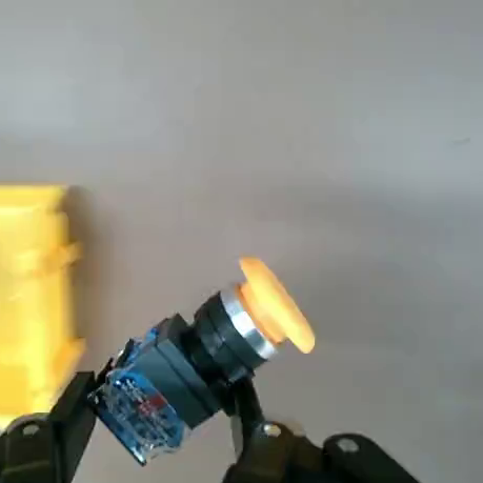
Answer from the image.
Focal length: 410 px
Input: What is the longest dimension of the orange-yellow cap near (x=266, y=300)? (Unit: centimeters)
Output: Approx. 3.5 cm
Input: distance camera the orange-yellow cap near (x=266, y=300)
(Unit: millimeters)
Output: Approx. 127 mm
